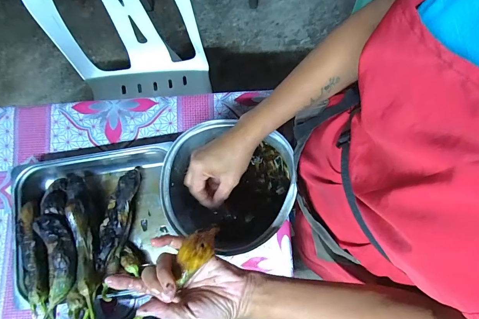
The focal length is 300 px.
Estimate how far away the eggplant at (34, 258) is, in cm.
53.3
